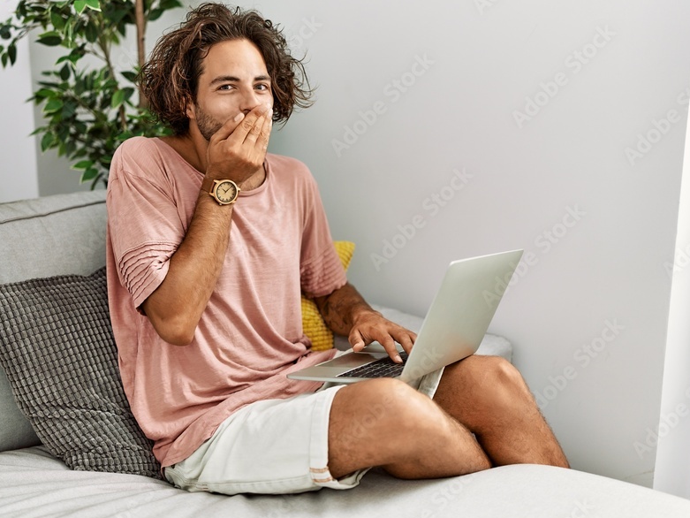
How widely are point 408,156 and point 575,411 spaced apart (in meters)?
0.78

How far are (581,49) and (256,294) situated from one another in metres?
0.92

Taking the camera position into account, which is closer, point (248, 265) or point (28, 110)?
point (248, 265)

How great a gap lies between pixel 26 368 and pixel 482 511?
86 centimetres

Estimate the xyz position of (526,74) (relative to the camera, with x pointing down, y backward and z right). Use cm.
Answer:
(-44, -177, 43)

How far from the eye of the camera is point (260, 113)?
1.49 meters

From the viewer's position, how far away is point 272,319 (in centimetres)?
157

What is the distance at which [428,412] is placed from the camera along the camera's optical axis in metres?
1.24

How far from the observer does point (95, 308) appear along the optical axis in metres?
1.50

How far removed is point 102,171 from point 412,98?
1.17m

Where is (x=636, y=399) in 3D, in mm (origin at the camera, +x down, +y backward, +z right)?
(320, -1722, 666)

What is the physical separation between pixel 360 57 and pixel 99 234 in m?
0.88

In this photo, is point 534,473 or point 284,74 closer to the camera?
point 534,473

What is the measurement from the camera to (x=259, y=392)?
1.45 m

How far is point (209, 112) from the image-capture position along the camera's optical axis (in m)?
1.50

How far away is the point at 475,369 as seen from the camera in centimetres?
144

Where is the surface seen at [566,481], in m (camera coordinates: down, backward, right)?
(0.36, -1.23, 0.36)

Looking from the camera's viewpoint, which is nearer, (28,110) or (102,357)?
(102,357)

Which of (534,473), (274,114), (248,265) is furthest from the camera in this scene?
(274,114)

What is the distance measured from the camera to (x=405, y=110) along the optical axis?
2001 millimetres

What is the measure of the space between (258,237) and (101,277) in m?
0.36

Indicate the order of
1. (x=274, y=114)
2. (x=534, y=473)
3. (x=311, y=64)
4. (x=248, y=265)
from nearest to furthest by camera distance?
(x=534, y=473) < (x=248, y=265) < (x=274, y=114) < (x=311, y=64)

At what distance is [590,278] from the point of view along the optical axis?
175 cm
